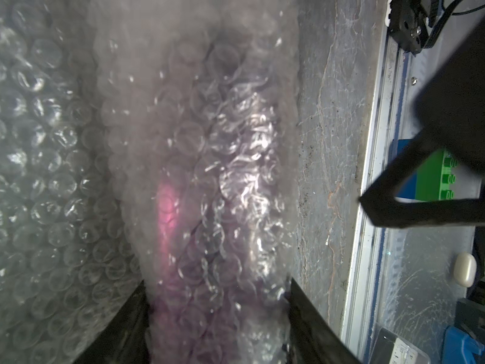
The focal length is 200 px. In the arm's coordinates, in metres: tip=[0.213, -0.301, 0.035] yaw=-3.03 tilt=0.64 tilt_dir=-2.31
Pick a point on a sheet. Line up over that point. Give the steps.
Sheet: at (7, 158)
Going straight down, the gripper lands at: (195, 265)
Error right in the image ≈ -0.074 m
Error up in the image ≈ 0.058 m
Image right, in the arm's axes = (cos(yaw), sin(yaw)) = (cos(-3.03), sin(-3.03)) = (-0.994, -0.111)
Image up, in the arm's axes = (-sin(yaw), cos(yaw)) = (0.111, -0.994)
Move = error right · image right + error up · image up = -0.074 · (-0.994, -0.111) + 0.058 · (0.111, -0.994) = (0.080, -0.049) m
New position = tip + move = (0.213, -0.301) + (0.080, -0.049) = (0.293, -0.350) m
Distance to move = √(0.080² + (-0.049)²) = 0.094 m
Lined up to begin with (within 0.02 m)? 0.094 ≥ 0.02, so no
